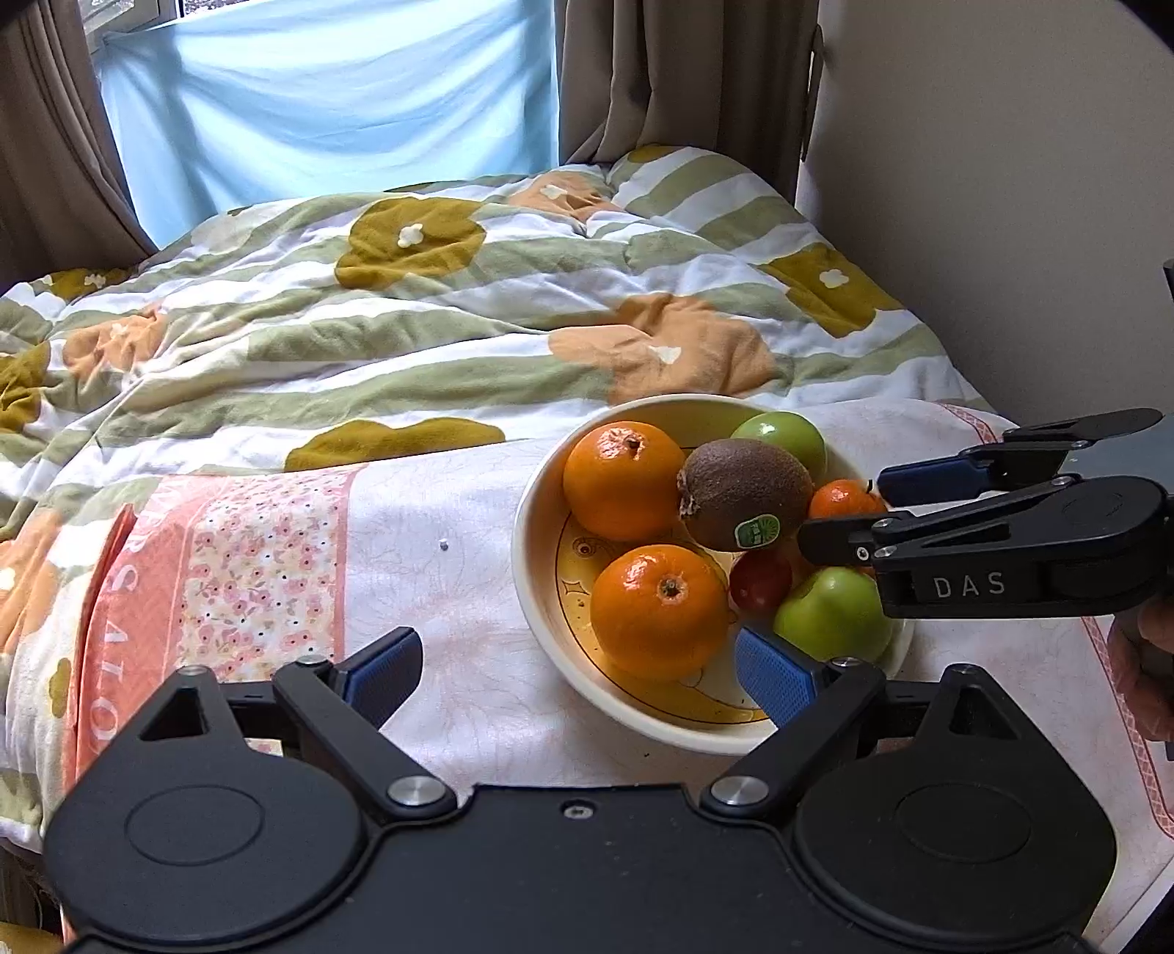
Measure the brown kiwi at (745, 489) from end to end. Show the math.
Physical size ≈ 4.8 cm
Edge pixels: (741, 438), (750, 548)
Size in the image = √((750 − 741)² + (548 − 438)²) = 110 px
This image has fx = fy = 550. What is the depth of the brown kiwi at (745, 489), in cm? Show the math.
Depth = focal length × physical size ÷ size in the image = 550 × 4.8 ÷ 110 = 24.0 cm
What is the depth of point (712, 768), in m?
0.216
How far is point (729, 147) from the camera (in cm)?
109.3
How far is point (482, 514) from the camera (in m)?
0.298
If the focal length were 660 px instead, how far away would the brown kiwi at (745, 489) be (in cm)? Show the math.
Depth = focal length × physical size ÷ size in the image = 660 × 4.8 ÷ 110 = 28.8 cm
